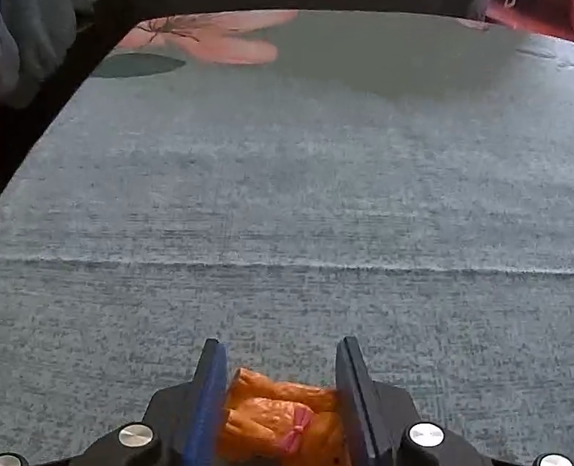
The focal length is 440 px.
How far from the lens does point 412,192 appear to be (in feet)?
0.657

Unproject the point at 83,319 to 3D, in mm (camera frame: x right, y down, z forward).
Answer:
(-78, 33, 154)

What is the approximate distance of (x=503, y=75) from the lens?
0.295 meters

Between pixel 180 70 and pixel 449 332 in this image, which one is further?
pixel 180 70

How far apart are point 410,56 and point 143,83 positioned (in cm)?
19.7

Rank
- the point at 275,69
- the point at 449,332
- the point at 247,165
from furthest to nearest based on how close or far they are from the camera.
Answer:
the point at 275,69 → the point at 247,165 → the point at 449,332

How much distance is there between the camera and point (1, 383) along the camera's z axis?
0.132 meters

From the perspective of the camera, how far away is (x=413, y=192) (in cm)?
20.0

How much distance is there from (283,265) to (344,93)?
0.141m

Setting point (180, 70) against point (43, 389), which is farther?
point (180, 70)

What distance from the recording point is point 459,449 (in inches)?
2.79

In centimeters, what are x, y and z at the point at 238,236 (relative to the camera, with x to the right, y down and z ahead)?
(-2.0, 0.1, 18.3)

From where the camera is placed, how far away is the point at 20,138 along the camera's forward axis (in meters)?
0.571

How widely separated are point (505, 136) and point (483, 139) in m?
0.017

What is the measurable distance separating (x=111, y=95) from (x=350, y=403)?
10.33 inches

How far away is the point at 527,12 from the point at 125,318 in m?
2.664

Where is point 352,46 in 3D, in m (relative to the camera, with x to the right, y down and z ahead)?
(0.051, -0.144, 0.318)

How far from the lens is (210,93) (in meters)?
0.269

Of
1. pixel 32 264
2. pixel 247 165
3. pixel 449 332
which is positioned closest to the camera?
pixel 449 332

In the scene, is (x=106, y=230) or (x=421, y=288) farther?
(x=106, y=230)

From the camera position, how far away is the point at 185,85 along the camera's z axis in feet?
0.912

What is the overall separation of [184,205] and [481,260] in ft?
0.434

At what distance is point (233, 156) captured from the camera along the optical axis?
0.723 feet
